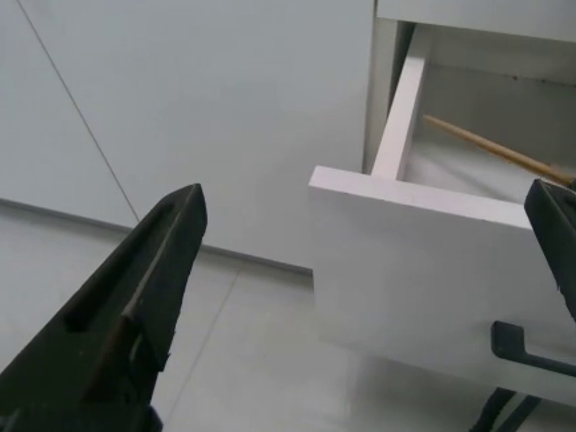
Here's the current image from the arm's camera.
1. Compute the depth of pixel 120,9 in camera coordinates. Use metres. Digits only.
0.453
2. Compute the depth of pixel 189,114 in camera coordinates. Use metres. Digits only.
0.526
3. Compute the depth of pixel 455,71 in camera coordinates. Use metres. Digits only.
0.591
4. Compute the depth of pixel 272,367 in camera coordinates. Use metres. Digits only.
0.671
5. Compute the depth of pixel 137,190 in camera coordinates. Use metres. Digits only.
0.680
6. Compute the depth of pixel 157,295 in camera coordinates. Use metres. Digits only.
0.096
